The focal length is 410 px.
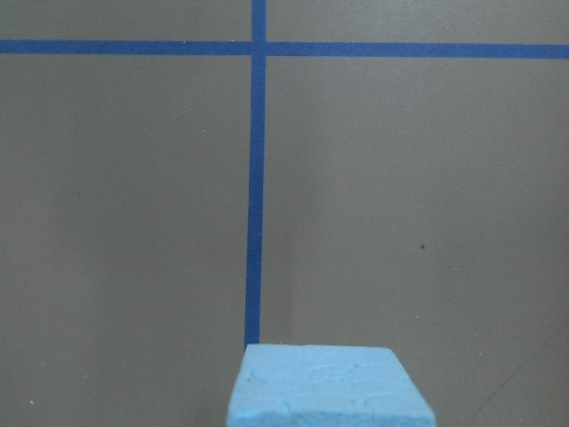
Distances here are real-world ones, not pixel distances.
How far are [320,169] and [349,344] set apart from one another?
0.119 metres

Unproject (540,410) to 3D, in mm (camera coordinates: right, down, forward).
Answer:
(169, 131, 269)

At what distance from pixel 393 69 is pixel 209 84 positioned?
0.127 metres

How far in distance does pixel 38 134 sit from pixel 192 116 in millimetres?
107

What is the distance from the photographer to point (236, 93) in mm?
282

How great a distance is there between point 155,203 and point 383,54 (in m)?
0.187

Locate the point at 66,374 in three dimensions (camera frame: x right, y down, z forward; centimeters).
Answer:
(-14.7, 10.9, 27.4)

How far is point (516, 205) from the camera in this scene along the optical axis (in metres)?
0.276

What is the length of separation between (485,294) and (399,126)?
0.127 metres

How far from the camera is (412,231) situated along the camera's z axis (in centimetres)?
27.6

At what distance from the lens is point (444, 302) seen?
0.273 meters

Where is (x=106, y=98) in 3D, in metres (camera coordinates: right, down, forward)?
(-0.123, -0.079, 0.283)

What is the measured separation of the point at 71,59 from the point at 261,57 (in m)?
0.133

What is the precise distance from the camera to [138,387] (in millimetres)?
273

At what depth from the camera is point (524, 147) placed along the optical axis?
278 mm

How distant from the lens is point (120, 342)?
0.275 m

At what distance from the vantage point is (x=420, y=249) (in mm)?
275

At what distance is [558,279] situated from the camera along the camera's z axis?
0.896ft
